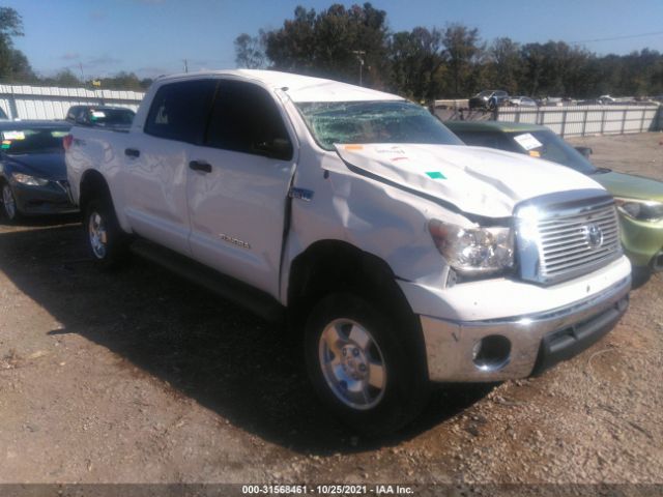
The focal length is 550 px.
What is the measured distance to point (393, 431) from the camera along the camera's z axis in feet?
9.68

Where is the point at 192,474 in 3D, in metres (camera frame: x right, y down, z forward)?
(-0.71, 1.15, 2.80)

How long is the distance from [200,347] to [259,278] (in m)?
0.92

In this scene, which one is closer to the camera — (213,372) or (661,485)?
(661,485)

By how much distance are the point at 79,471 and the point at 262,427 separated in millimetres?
975

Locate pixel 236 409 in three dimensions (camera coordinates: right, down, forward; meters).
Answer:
(-0.58, 0.99, 3.38)

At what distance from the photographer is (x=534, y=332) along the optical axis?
2654mm

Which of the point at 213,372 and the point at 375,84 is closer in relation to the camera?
the point at 213,372

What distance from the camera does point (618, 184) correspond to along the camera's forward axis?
5.42 m

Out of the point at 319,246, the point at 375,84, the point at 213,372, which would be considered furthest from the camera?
the point at 375,84

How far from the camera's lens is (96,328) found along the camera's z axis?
4.51 meters

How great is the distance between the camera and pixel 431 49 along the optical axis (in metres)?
72.8

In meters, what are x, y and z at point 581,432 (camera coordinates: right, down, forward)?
(1.43, 1.05, 3.15)

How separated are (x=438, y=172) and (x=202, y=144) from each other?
2.00 metres

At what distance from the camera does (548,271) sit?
9.21 ft

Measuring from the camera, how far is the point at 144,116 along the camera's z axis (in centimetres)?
504

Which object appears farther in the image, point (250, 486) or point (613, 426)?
point (613, 426)

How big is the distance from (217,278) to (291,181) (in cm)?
116

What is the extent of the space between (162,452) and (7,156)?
7136mm

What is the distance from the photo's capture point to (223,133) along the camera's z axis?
4.03 meters

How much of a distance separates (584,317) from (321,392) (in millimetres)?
1520

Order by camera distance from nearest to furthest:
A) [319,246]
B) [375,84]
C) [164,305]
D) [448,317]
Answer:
[448,317] → [319,246] → [164,305] → [375,84]

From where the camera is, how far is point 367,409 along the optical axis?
3.01 m
